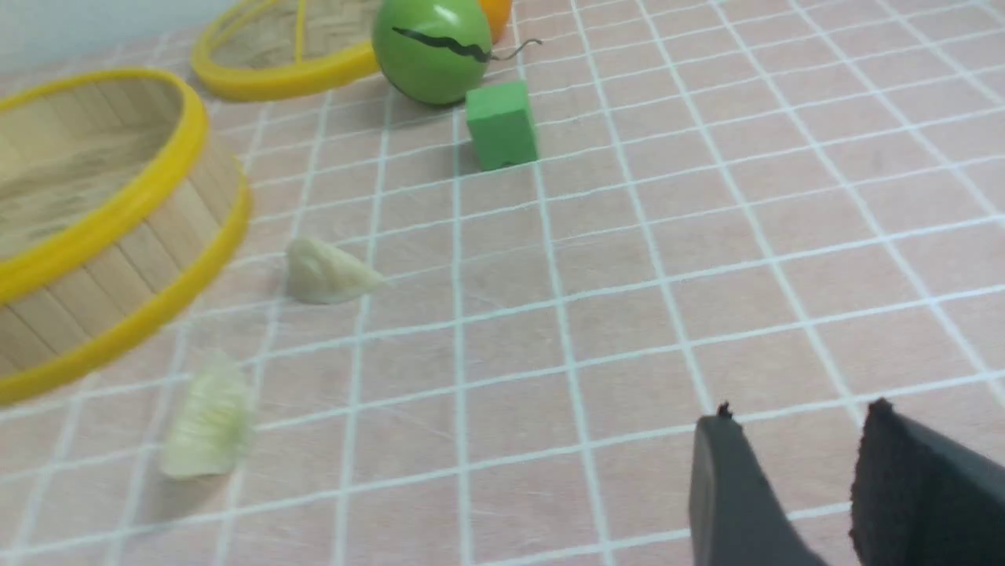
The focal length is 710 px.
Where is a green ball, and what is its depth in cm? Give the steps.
Location: (430, 32)
Endpoints: (374, 52), (490, 52)
Size in pixels = 490 - 374 = 116 px
Physical size: about 7.2 cm
Depth = focal length * physical size / size in pixels = 710 * 7.2 / 116 = 44.1 cm
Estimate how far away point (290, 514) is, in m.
0.28
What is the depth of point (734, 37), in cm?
46.4
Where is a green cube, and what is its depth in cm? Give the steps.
Location: (497, 107)
Endpoints: (493, 86), (509, 165)
Size in pixels = sqrt((509 - 493)^2 + (165 - 86)^2) = 81 px
Physical size: about 4.5 cm
Depth = focal length * physical size / size in pixels = 710 * 4.5 / 81 = 39.4 cm
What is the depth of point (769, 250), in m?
0.32
